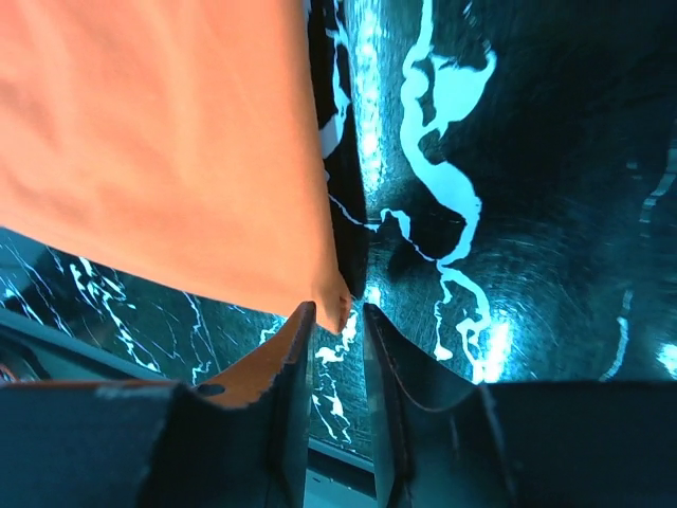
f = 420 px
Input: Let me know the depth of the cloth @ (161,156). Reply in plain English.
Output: The cloth has a depth from the camera of 6.0 inches.
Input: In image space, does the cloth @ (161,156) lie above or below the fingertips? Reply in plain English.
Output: In the frame, the cloth @ (161,156) is above the fingertips.
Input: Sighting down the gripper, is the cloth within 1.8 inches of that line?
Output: Nope
